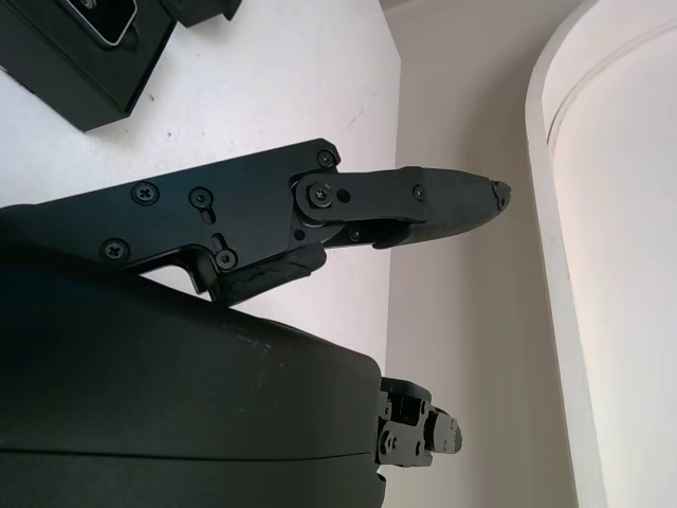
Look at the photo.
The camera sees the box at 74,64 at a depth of 0.190 metres.
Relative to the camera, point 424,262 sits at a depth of 0.707 metres.
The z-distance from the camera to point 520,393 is 0.585 metres.
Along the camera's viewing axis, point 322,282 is 0.488 metres out.
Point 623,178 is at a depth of 0.715 metres.
